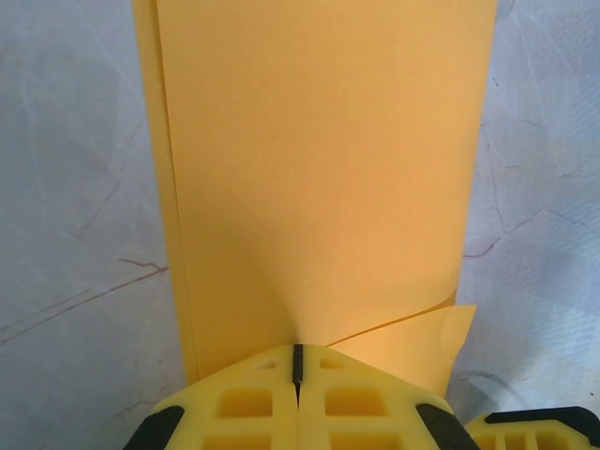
What is the depth value of point x=159, y=363 (cm)? No need to be exact.
It's roughly 7 cm from the lens.

does point x=158, y=71 sit closer to the lens than point x=261, y=304 does
Answer yes or no.
Yes.

Not the pixel distance, the real one: how far is point x=417, y=210 from point x=159, y=363 (cm)? No need to be exact.
Roughly 8 cm.

Which has more distance from the camera: point x=260, y=24 or point x=564, y=397?
It would be point x=564, y=397.

depth from camera for point x=417, y=210
Measure in cm. No need to be exact.
Point x=417, y=210 sits about 11 cm away.

I'd like the distance from the camera to point x=151, y=116. Measure in cm. No need to be exact.
About 6 cm from the camera.

